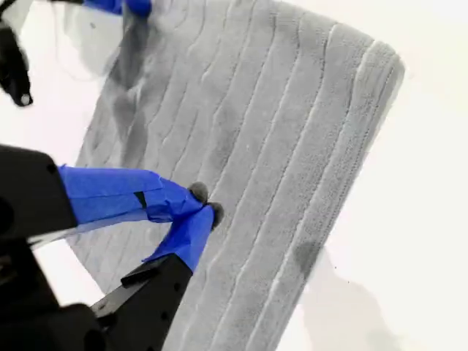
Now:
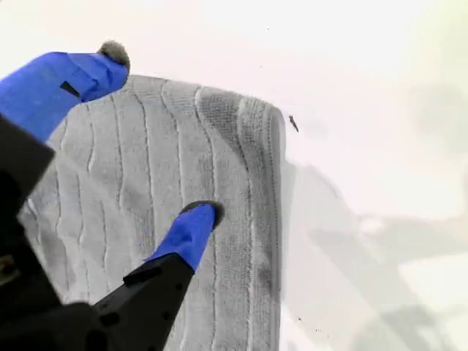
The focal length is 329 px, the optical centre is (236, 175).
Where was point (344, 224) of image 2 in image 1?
[423, 193]
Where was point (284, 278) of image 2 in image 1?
[338, 230]
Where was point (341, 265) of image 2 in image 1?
[402, 232]
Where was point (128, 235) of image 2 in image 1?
[206, 152]
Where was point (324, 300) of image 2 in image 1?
[370, 261]
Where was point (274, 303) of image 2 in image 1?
[318, 251]
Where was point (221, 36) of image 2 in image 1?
out of view
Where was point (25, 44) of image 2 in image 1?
out of view
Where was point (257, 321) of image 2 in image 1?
[293, 263]
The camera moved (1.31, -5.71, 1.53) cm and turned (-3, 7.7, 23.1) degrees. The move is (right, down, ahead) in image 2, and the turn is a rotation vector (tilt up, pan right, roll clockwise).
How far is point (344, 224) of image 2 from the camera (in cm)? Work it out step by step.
In image 1: (423, 193)
Lens distortion: small
Corrected for the turn = (423, 193) rotated by (3, -7.7, -23.1) degrees = (359, 114)
Shift in y = 114 − 224 = -110 px
Pixels from centre = 114 − 175 = -61 px
Depth = (focal length × move down − pixels from centre × move ahead) ÷ shift = (329 × (-5.71) − (-61) × 1.53) ÷ (-110) = (-1878.59 − (-93.33)) ÷ (-110) = -1785.26 ÷ (-110) = 16.2 cm
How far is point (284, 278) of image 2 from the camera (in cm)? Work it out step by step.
In image 1: (338, 230)
Lens distortion: small
Corrected for the turn = (338, 230) rotated by (3, -7.7, -23.1) degrees = (301, 177)
Shift in y = 177 − 278 = -101 px
Pixels from centre = 177 − 175 = 2 px
Depth = (focal length × move down − pixels from centre × move ahead) ÷ shift = (329 × (-5.71) − 2 × 1.53) ÷ (-101) = (-1878.59 − 3.06) ÷ (-101) = -1881.65 ÷ (-101) = 18.6 cm
